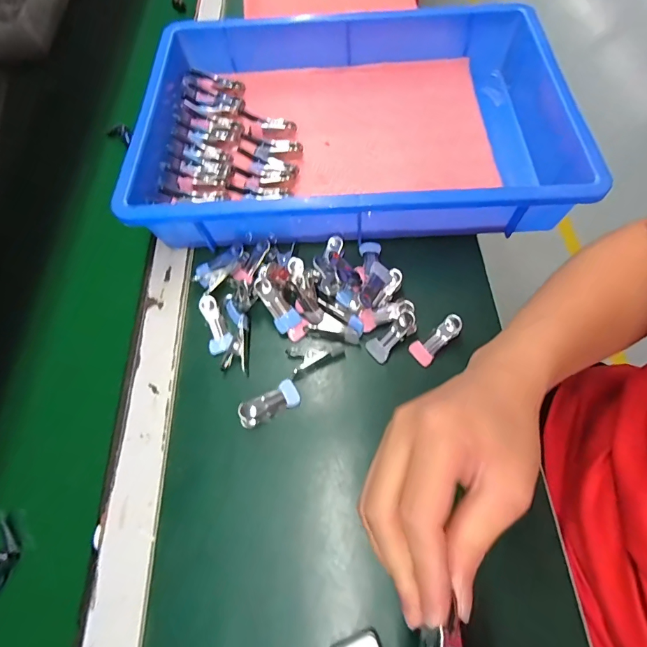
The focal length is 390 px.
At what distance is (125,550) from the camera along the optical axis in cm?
32.6

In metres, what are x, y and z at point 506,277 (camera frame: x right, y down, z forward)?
(0.416, -0.109, 0.863)

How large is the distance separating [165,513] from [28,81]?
0.61 meters

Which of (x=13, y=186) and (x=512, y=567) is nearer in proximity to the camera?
(x=512, y=567)

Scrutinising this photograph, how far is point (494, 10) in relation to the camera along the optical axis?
1.355 feet

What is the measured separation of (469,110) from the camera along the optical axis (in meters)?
0.45

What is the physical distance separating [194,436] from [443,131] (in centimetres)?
42.0

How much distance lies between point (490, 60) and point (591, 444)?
0.45 meters

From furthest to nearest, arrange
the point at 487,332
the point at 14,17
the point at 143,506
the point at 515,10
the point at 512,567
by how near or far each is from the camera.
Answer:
the point at 14,17 > the point at 515,10 > the point at 487,332 > the point at 143,506 > the point at 512,567

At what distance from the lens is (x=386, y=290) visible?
37.2 cm

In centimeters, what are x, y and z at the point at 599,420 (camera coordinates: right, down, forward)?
(25.9, 8.9, 37.0)

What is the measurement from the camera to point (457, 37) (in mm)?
437

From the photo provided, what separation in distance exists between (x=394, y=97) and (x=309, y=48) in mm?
122

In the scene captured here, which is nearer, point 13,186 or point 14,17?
point 13,186

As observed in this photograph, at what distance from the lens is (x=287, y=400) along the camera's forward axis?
0.34 m

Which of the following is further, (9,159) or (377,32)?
(9,159)

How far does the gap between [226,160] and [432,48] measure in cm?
29.1

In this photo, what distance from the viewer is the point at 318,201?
1.103ft

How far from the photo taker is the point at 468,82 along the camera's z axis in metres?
0.46

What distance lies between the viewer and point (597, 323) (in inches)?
10.54

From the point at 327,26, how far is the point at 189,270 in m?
0.33

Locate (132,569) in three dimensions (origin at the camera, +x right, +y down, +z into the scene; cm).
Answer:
(-14.1, 18.0, 32.5)

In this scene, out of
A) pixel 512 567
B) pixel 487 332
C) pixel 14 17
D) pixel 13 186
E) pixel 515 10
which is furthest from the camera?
pixel 14 17
